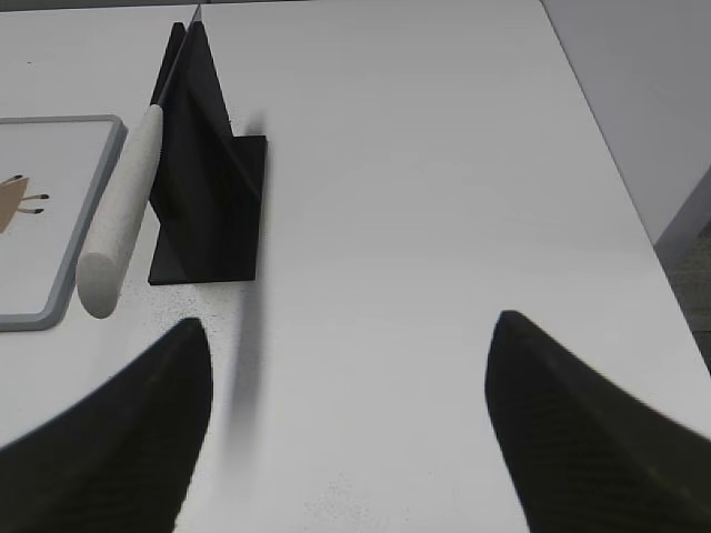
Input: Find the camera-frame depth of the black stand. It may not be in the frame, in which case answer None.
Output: 41.0 centimetres
